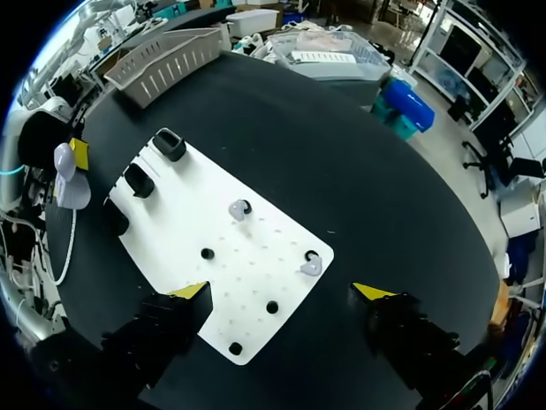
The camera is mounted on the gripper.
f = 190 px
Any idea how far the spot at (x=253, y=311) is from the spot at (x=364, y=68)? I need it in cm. They're about 65.0 cm apart.
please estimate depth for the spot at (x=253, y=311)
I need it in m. That's 0.156 m.
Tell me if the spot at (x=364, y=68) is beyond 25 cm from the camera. Yep
